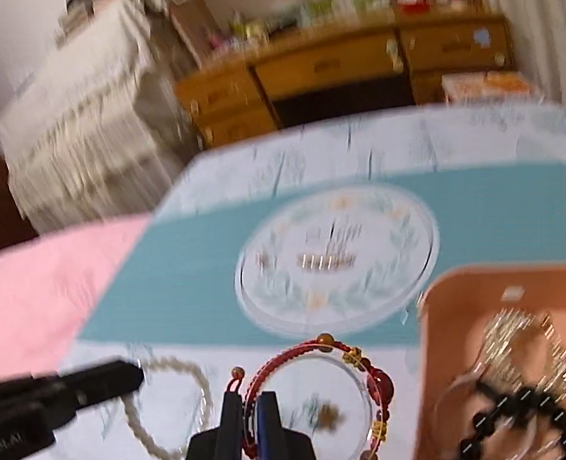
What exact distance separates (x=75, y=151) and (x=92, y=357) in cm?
150.6

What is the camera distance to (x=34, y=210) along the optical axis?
6.415 ft

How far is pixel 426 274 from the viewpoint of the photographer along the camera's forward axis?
0.916 ft

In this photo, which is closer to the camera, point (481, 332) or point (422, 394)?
point (422, 394)

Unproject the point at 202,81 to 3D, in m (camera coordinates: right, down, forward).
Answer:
(-0.283, -0.573, 1.245)

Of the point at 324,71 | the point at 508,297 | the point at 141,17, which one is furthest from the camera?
the point at 141,17

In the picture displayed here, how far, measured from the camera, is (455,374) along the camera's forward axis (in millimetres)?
200

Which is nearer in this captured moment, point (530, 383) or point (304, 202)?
point (530, 383)

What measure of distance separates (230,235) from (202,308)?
11.2cm

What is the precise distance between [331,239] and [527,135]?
0.310 meters

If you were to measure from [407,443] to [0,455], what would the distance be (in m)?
0.214

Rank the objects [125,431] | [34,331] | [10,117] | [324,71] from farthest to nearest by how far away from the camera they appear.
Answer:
[10,117] → [324,71] → [34,331] → [125,431]

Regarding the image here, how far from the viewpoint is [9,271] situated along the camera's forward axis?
1.187 m

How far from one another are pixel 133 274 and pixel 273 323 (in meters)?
0.254

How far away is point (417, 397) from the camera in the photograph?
7.98 inches

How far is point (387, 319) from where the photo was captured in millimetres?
260

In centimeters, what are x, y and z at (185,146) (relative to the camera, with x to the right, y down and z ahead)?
(-40.4, -37.1, 147.7)

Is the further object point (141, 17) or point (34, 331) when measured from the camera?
point (141, 17)

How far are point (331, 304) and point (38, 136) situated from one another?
2.067 metres

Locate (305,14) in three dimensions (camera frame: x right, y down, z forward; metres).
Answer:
(0.124, -1.005, 1.432)

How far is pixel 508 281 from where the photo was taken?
20.3 centimetres

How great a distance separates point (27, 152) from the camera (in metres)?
1.751

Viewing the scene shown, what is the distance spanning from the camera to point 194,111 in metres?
1.334
